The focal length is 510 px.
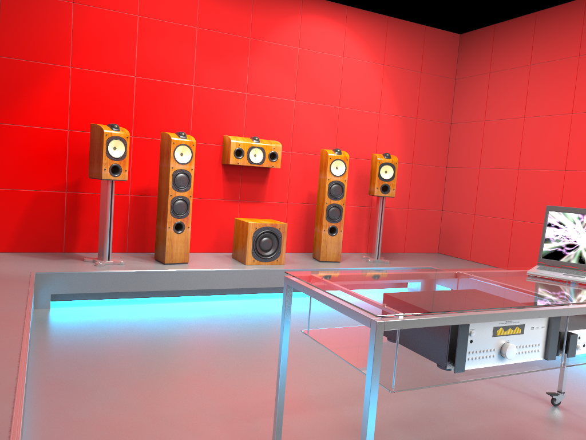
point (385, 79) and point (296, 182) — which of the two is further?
point (385, 79)

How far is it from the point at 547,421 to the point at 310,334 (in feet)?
4.35

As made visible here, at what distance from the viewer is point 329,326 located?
11.6ft

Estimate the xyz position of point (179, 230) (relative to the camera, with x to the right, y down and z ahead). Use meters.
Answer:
(-0.90, 0.08, 4.05)

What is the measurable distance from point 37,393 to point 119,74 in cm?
284

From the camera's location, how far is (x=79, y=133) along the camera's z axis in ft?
13.6

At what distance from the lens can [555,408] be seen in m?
2.45

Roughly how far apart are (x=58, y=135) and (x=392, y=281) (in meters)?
3.35

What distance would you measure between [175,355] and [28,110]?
2439 mm

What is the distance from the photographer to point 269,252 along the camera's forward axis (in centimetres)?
433

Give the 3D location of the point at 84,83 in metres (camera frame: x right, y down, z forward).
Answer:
(-1.69, -1.10, 4.11)

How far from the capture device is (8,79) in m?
3.88

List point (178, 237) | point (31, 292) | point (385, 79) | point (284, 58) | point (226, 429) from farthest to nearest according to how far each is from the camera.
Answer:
point (385, 79)
point (284, 58)
point (178, 237)
point (31, 292)
point (226, 429)

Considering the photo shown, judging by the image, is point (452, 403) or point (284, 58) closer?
point (452, 403)

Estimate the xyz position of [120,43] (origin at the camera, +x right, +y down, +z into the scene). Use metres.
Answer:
(-1.43, -1.46, 4.19)

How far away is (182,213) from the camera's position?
13.2 feet

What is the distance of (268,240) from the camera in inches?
169

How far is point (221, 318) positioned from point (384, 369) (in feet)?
7.24

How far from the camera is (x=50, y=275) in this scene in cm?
343

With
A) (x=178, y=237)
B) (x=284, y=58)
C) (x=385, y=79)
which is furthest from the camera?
(x=385, y=79)

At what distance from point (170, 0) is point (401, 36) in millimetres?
2445

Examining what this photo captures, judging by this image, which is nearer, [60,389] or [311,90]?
[60,389]

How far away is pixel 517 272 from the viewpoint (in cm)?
211
